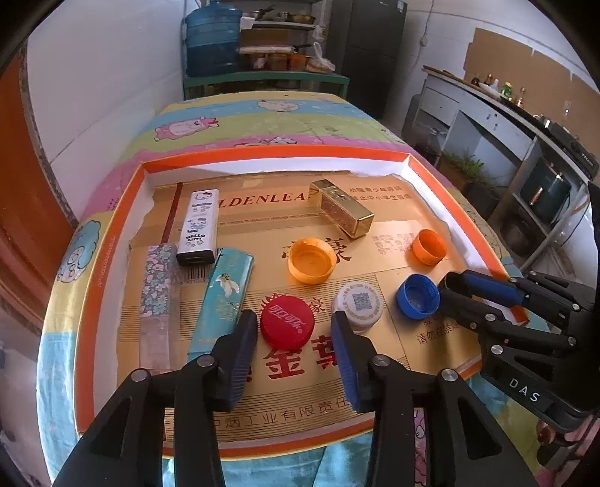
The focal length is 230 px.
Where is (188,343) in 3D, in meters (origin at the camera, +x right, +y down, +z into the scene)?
(-0.062, 0.049, 0.116)

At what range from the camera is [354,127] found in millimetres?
365

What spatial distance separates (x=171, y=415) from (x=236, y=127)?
36.8 cm

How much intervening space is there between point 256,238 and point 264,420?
0.122 m

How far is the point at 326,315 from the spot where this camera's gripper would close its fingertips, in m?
0.020

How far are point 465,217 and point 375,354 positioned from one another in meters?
0.175

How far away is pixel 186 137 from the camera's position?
0.291m

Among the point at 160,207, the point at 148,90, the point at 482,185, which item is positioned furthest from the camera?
the point at 482,185

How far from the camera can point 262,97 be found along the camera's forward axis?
1.533 feet

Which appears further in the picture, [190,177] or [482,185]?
[482,185]

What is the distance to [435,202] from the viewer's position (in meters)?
0.211

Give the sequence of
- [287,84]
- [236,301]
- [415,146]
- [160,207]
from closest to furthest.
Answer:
[236,301], [160,207], [415,146], [287,84]

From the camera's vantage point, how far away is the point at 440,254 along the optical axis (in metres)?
0.166

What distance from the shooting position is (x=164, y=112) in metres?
0.409

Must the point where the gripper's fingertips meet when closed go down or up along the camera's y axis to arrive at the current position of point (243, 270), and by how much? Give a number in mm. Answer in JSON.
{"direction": "up", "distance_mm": 27}

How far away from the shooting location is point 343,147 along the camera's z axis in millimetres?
220

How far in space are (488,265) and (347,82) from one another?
3.907 feet

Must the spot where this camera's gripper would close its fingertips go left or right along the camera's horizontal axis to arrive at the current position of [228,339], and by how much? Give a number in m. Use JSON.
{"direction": "left", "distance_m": 0.029}

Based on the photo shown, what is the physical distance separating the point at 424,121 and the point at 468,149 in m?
0.357

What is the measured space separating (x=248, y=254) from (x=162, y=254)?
0.055 metres

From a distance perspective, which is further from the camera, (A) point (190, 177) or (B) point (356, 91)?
(B) point (356, 91)

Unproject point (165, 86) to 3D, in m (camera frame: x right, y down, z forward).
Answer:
(-0.407, -0.532, 0.487)

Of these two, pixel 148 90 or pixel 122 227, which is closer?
pixel 122 227

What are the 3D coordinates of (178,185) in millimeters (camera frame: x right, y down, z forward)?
(-119, -72, 205)

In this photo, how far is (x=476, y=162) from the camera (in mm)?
1049

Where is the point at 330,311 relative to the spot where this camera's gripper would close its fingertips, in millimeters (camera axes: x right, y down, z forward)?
(22, -2, 8)

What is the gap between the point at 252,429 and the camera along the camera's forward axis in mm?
92
